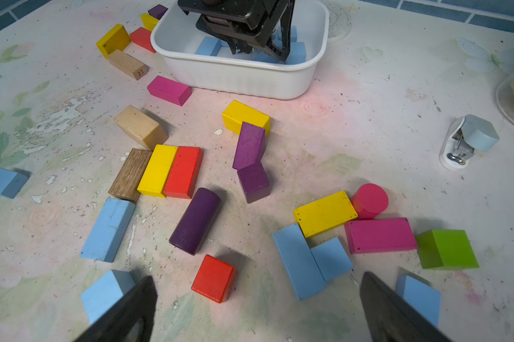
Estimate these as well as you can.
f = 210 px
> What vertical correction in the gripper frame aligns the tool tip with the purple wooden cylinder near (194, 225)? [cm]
Down 6.2 cm.
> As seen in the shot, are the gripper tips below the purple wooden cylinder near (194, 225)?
Yes.
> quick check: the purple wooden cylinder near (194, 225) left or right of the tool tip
Left.
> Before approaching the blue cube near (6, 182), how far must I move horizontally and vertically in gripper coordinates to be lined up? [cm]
Left 30.7 cm, down 5.1 cm.
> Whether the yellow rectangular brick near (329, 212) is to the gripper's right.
Yes.
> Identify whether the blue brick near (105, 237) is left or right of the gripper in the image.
Left.
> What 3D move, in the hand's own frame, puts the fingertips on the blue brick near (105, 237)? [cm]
Left 15.8 cm, down 8.1 cm, forward 10.5 cm.
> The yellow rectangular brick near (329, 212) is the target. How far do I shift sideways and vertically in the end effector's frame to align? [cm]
Right 7.9 cm, down 5.9 cm.
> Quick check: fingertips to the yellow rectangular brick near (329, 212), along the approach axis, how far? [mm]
118 mm.
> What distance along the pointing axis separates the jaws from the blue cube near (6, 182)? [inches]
6.3 in.
